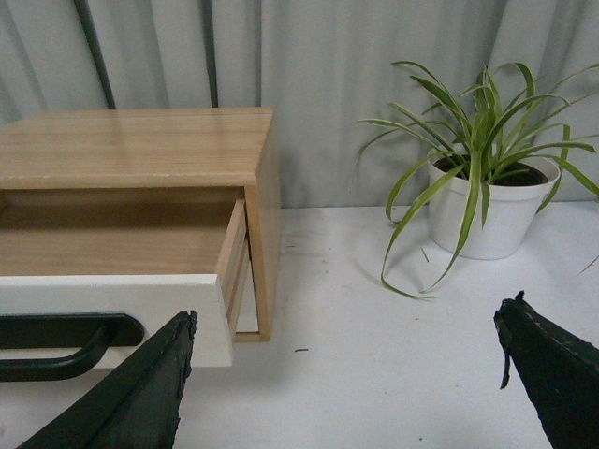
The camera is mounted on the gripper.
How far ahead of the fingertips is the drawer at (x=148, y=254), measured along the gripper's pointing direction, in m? About 0.230m.
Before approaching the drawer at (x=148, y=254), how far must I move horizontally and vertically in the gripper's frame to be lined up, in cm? Go 15.9cm left and 13.7cm down.
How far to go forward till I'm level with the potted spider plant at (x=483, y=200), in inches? Around 13.7in to go.
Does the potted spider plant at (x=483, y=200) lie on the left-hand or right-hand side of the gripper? That's right.
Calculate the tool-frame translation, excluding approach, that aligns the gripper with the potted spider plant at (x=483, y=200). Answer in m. Move the gripper 0.222m right and 0.134m down.
